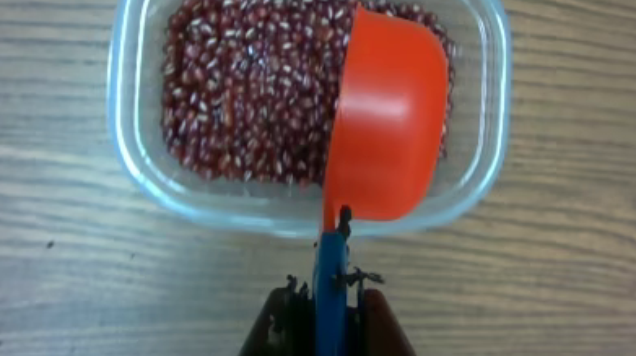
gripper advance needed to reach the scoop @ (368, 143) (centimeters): 6
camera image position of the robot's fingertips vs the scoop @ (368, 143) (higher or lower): lower
